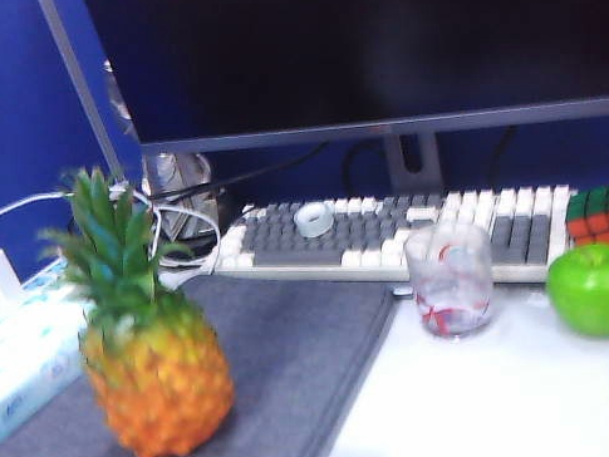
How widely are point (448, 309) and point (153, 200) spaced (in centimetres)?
43.0

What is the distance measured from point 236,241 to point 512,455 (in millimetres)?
441

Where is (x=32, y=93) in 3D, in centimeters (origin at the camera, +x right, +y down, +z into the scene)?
(-38.4, -19.1, 84.4)

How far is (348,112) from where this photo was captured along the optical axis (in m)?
0.58

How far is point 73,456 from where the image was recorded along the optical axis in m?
0.48

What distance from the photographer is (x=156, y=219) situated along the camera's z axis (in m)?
0.79

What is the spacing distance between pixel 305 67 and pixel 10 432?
1.452 feet

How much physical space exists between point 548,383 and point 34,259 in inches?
27.73

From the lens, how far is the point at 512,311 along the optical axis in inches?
21.20

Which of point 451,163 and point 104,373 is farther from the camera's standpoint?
point 451,163

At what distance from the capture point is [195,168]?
771mm

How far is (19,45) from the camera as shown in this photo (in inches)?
32.57

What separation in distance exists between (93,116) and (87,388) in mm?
510

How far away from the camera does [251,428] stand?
1.499 ft

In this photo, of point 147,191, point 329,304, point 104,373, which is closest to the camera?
point 104,373

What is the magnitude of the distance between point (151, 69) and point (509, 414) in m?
0.51

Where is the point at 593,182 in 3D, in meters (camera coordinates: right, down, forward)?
(0.331, -0.053, 0.636)

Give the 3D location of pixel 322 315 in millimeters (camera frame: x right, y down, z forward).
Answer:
(18, 88, 571)

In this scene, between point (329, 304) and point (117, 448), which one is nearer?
point (117, 448)

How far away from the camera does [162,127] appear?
27.15 inches

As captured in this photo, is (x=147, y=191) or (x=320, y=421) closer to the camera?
(x=320, y=421)

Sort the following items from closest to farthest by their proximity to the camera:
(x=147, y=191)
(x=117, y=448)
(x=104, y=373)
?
(x=104, y=373), (x=117, y=448), (x=147, y=191)

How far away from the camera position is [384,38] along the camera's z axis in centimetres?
53.2
